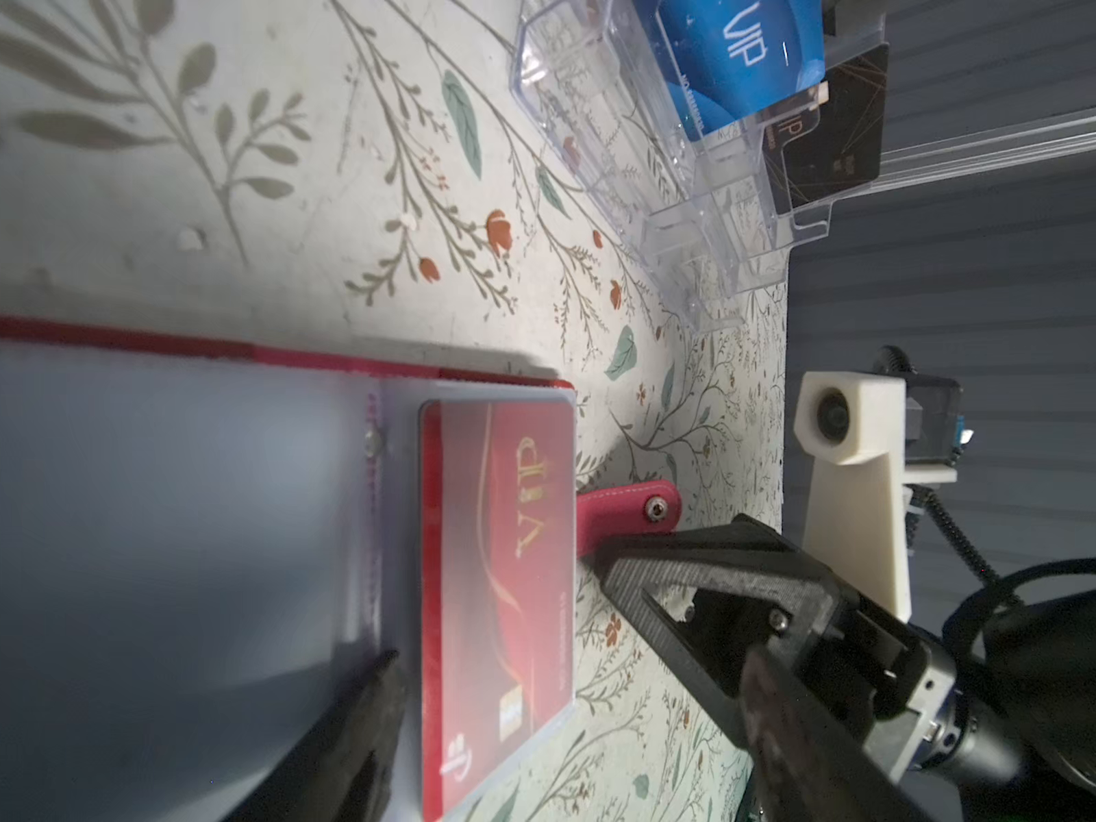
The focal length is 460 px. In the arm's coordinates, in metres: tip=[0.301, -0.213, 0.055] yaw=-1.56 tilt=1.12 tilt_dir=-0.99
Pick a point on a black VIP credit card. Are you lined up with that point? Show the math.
Black VIP credit card: at (824, 161)
Going straight down, the gripper lands at: (485, 646)
Offset right in the image ≈ 0.184 m
Offset up in the image ≈ 0.176 m
Image right, in the arm's axes = (cos(yaw), sin(yaw)) = (cos(-1.56), sin(-1.56)) = (0.011, -1.000)
Image up, in the arm's axes = (-sin(yaw), cos(yaw)) = (1.000, 0.011)
Move = offset right × image right + offset up × image up = 0.184 × (0.011, -1.000) + 0.176 × (1.000, 0.011) = (0.178, -0.182) m
Target = tip + move = (0.301, -0.213) + (0.178, -0.182) = (0.479, -0.395) m
Distance to move = √(0.178² + (-0.182)²) = 0.255 m
Lined up (within 0.02 m)? 0.255 ≥ 0.02, so no
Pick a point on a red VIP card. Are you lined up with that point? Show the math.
Red VIP card: at (495, 449)
Going straight down, the gripper lands at: (485, 646)
Offset right in the image ≈ 0.001 m
Offset up in the image ≈ 0.042 m
Image right, in the arm's axes = (cos(yaw), sin(yaw)) = (cos(-1.56), sin(-1.56)) = (0.011, -1.000)
Image up, in the arm's axes = (-sin(yaw), cos(yaw)) = (1.000, 0.011)
Move = offset right × image right + offset up × image up = 0.001 × (0.011, -1.000) + 0.042 × (1.000, 0.011) = (0.042, -0.001) m
Target = tip + move = (0.301, -0.213) + (0.042, -0.001) = (0.343, -0.214) m
Distance to move = √(0.042² + (-0.001)²) = 0.042 m
Lined up (within 0.02 m)? 0.042 ≥ 0.02, so no
